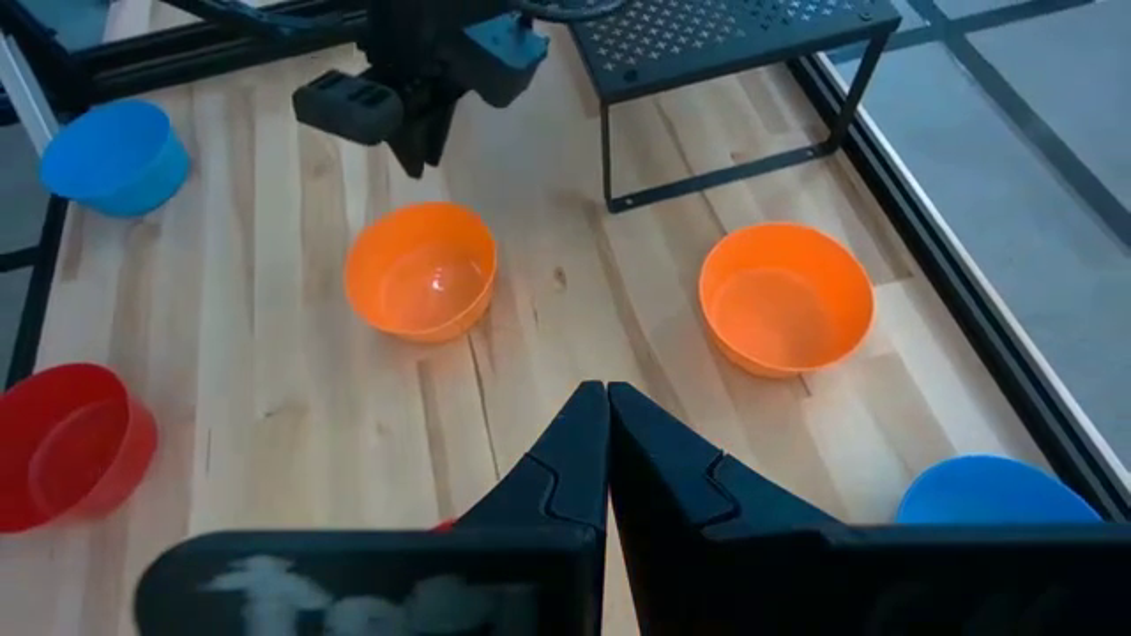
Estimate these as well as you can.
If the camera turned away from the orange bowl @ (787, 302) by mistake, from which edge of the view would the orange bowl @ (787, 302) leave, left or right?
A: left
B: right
B
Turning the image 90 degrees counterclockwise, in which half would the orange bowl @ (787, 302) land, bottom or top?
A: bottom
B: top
B
